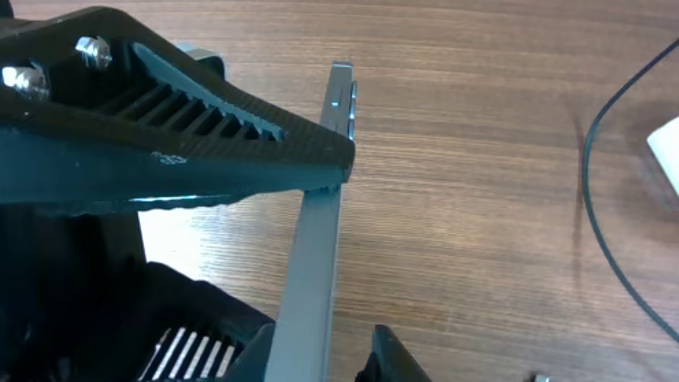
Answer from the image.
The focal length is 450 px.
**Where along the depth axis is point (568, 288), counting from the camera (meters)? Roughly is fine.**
0.34

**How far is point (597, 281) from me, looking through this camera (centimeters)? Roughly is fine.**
34

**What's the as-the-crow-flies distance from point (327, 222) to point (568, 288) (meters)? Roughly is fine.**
0.31

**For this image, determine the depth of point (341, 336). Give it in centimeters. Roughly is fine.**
33

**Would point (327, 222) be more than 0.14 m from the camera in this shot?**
Nope.

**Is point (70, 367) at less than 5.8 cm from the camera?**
Nope.

